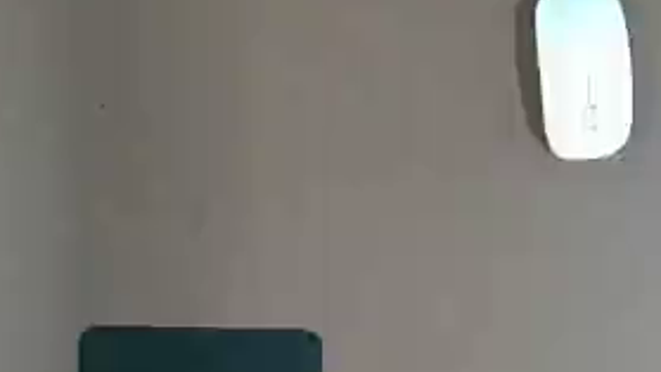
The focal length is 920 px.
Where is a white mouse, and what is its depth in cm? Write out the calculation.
Position in the image: (579, 15)
Edges: (538, 75), (632, 67)
Apparent size = √((632 - 538)² + (75 - 67)²) = 94 px
Physical size ≈ 6.0 cm
Depth = focal length · physical size / apparent size = 920 · 6.0 / 94 = 58.7 cm
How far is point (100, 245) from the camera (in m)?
0.613
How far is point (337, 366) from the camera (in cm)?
61.3
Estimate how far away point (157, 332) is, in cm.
61.5
